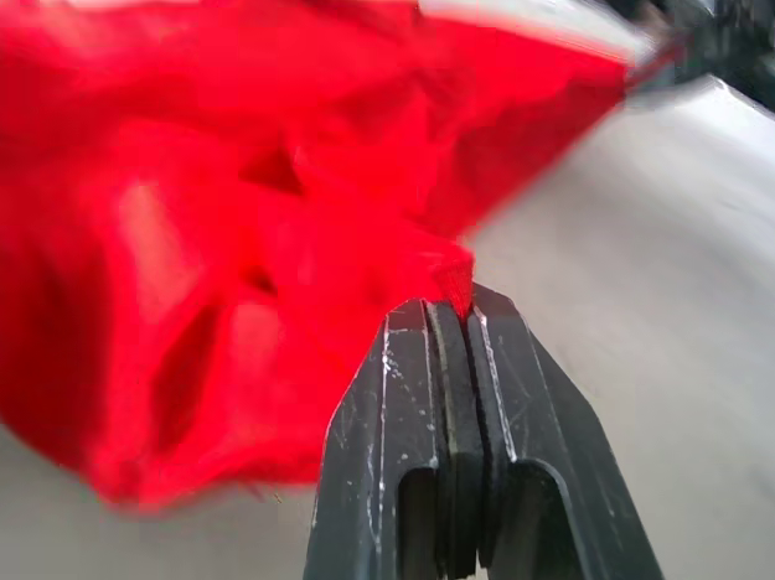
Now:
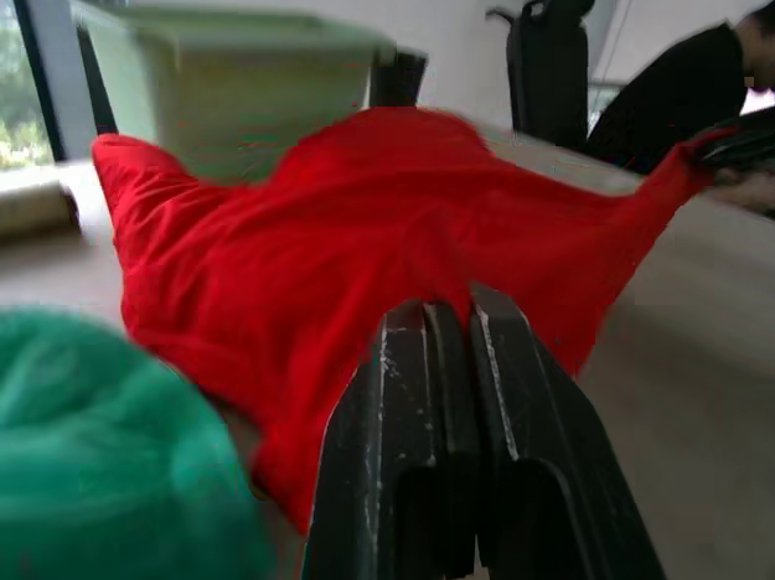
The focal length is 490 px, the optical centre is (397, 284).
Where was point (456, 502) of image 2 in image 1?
on the gripper
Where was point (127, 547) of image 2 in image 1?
out of view
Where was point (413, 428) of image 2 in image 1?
on the gripper
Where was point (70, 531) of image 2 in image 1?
out of view
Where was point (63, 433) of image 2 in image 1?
out of view
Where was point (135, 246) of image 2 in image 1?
out of view
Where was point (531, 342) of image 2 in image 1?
on the gripper
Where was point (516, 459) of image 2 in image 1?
on the gripper
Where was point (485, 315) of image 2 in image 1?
on the gripper
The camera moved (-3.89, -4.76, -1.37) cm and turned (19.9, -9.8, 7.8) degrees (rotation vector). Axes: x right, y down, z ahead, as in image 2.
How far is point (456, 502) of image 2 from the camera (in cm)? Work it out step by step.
Same point in image 1: it moves with the camera, so can't triangulate
Depth by eye ≈ 5.9 cm
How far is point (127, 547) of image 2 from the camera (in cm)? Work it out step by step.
Same point in image 1: out of view, so can't triangulate
Depth by eye ≈ 13.9 cm
